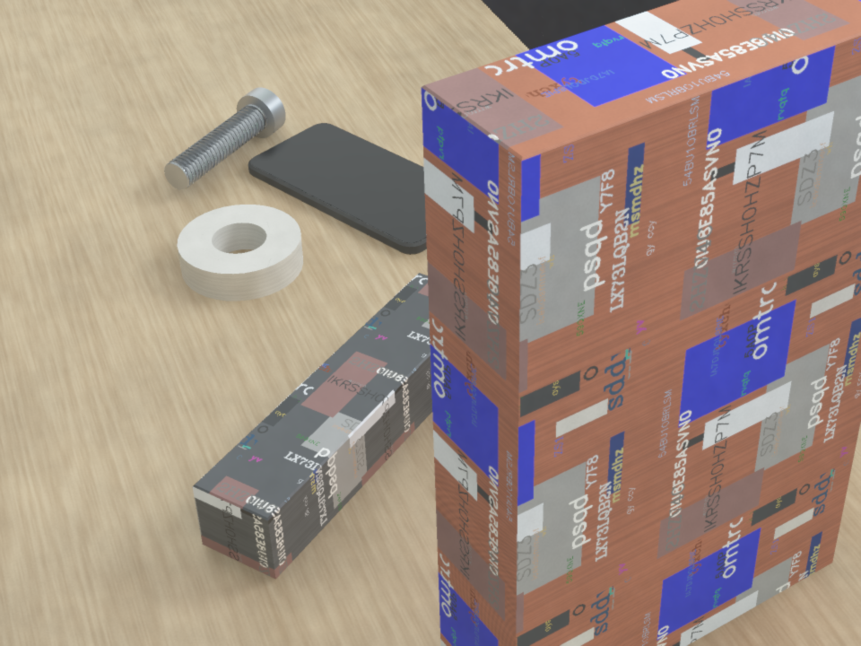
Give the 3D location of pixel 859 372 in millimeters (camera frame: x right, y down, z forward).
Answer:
(173, 20, 591)

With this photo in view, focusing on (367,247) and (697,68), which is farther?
(367,247)

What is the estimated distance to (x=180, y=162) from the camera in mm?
911

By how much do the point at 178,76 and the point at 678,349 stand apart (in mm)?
629

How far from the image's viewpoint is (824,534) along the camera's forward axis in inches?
25.39

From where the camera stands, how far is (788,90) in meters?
0.475

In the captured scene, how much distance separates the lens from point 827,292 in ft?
1.797

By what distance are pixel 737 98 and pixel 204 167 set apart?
518 millimetres

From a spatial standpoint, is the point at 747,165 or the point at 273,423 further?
the point at 273,423

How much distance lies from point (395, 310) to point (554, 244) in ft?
1.029

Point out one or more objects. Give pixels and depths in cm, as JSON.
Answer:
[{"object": "box", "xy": [322, 440], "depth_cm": 68.1}, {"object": "bolt", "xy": [228, 137], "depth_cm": 93.8}]

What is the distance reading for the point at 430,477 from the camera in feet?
2.347

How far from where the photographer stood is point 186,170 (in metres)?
0.911

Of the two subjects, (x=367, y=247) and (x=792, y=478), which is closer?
(x=792, y=478)

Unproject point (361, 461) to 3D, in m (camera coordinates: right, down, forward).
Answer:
(-0.033, 0.066, 0.702)

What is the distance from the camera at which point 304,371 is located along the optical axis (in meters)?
0.783

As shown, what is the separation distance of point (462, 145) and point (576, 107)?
0.037 metres

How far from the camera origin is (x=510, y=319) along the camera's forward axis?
46.5cm
